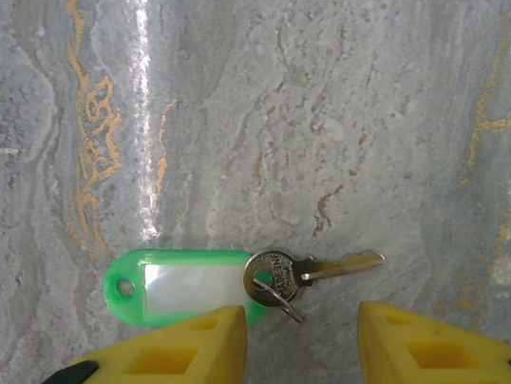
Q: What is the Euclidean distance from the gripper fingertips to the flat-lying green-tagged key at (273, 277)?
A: 16mm
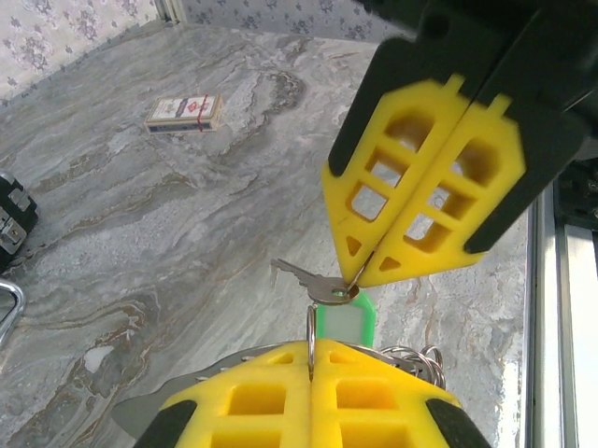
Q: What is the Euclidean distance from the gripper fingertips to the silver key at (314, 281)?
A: 32mm
